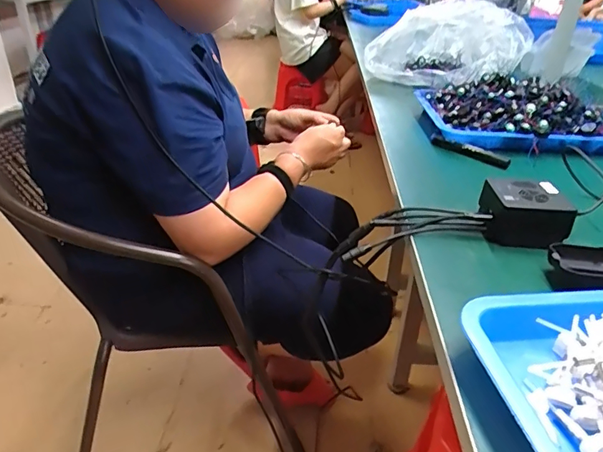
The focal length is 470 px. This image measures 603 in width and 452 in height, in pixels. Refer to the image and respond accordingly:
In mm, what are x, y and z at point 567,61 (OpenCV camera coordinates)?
(673, -415, 1189)

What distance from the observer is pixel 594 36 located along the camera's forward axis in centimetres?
119.3

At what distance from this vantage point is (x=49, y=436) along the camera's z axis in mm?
1375

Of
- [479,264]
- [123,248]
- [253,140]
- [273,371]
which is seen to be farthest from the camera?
[273,371]

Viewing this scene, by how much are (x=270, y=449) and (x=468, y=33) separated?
44.81 inches

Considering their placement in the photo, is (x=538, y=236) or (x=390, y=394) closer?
(x=538, y=236)

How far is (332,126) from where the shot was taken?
0.91m

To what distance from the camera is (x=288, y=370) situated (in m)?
1.18

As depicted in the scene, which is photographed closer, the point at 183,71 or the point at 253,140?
the point at 183,71

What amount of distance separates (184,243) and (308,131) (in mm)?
310

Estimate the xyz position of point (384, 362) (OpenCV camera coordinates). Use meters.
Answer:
(0.231, 0.382, 1.316)

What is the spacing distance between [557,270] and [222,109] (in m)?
0.50

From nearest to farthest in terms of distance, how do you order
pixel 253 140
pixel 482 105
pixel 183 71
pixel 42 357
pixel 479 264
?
pixel 479 264 → pixel 183 71 → pixel 482 105 → pixel 253 140 → pixel 42 357

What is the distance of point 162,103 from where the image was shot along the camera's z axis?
617 mm

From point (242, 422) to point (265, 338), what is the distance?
440 mm

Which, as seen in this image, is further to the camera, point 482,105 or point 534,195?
point 482,105

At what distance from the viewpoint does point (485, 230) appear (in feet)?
1.71

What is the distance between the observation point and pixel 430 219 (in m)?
0.53

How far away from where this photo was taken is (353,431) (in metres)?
1.16

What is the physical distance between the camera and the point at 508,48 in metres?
1.09

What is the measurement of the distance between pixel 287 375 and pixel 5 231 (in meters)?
1.39

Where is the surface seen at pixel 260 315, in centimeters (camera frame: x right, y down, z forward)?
(-7.1, 15.4, 80.5)

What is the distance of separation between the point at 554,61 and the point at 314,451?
1091mm
